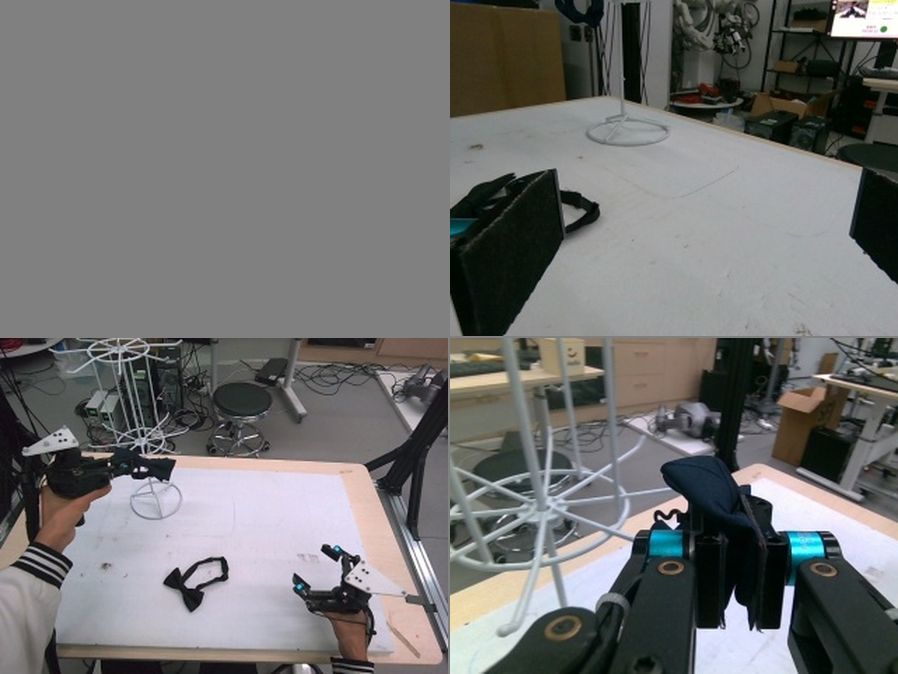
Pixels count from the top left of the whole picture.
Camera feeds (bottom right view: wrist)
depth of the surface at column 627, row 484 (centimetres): 194
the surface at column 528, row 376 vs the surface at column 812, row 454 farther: surface at column 812, row 454
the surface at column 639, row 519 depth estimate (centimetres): 56
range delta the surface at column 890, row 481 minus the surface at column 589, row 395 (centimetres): -54
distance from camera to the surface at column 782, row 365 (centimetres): 352
